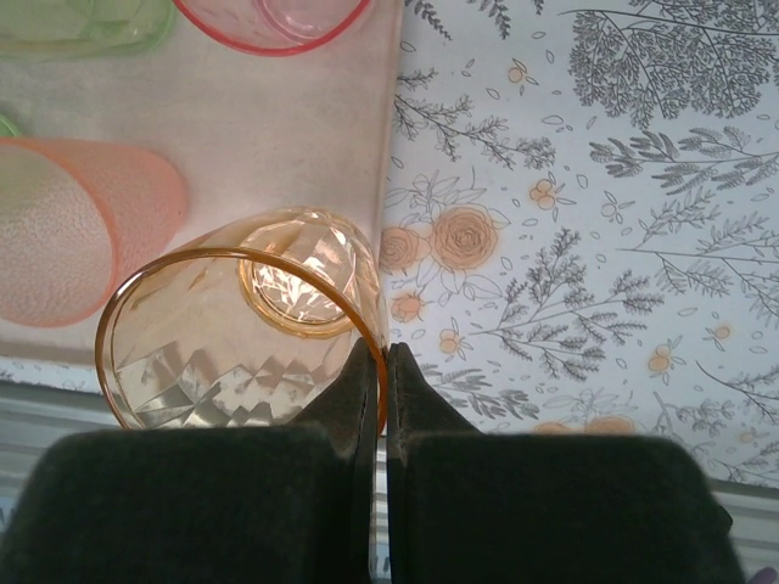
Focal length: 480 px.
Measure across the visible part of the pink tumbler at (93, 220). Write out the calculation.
Physical size ≈ 7.4 cm
Endpoints: (93, 142), (93, 312)
Size in the image = 312 - 142 = 170 px
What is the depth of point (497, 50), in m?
0.249
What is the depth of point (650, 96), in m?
0.255
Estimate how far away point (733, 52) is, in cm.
24.6
